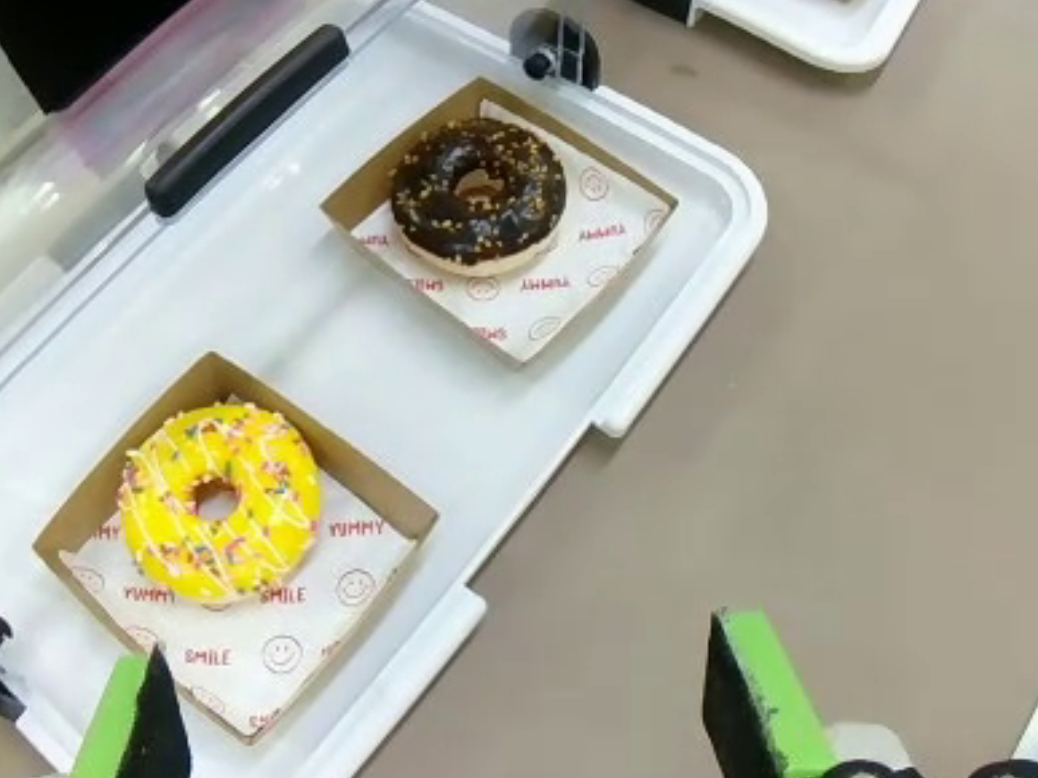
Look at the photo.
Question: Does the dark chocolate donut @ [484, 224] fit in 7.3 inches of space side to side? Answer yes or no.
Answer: Yes

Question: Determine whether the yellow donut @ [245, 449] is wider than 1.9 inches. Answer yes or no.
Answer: Yes

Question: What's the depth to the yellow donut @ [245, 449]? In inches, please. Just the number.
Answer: 17.1

